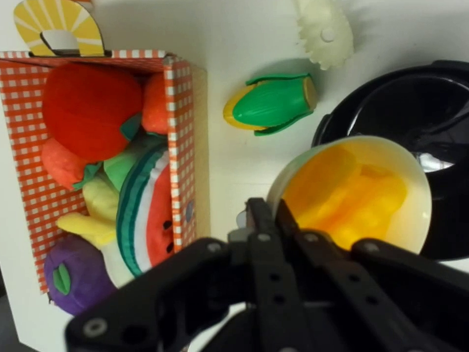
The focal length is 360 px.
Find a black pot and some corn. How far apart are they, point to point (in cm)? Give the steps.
Black pot: at (466, 219), depth ≈ 23.8 cm
Corn: at (273, 103), depth ≈ 27.9 cm
Offset in the image plane ≈ 14.6 cm
Depth offset = 27.9 - 23.8 = 4.1 cm
Total distance = √(offset in the image plane² + depth offset²) = √(14.6² + 4.1²) = 15.2 cm
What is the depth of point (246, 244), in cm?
13.2
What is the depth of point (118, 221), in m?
0.316
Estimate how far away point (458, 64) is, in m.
0.185
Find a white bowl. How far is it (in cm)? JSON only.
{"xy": [417, 219], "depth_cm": 18.6}
